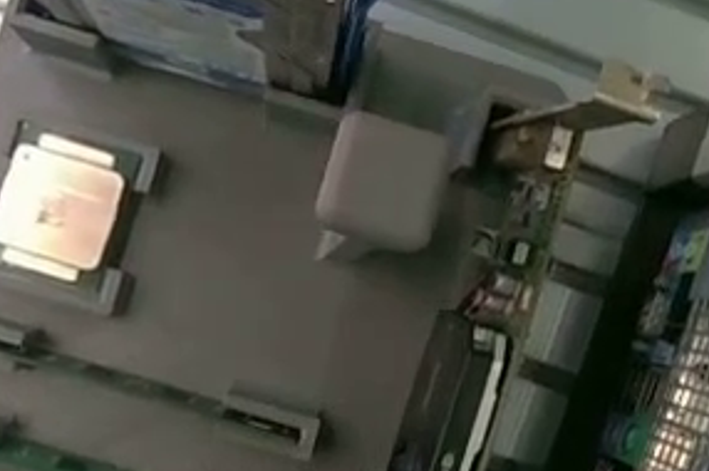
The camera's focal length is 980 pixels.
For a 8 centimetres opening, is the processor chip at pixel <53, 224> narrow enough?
Yes

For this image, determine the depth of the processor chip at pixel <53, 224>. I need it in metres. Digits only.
0.357

